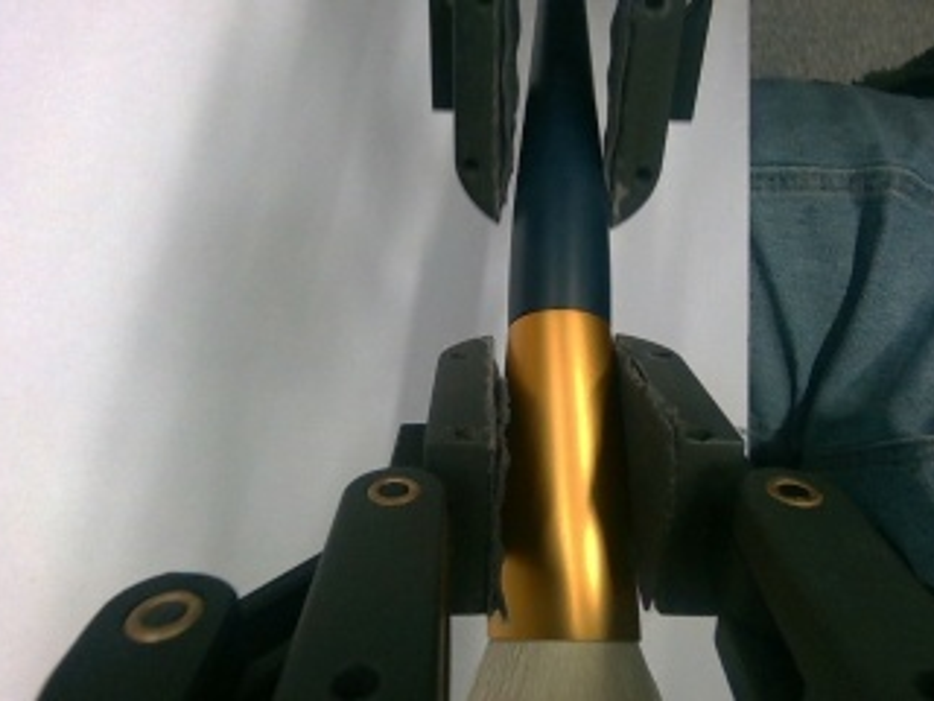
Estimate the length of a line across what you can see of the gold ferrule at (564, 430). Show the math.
Actual span: about 4.3 cm
Edges: (564, 311), (564, 638)
Span in the image = 638 - 311 = 327 px
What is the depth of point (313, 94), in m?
0.191
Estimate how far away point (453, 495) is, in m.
0.070
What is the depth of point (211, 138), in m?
0.187
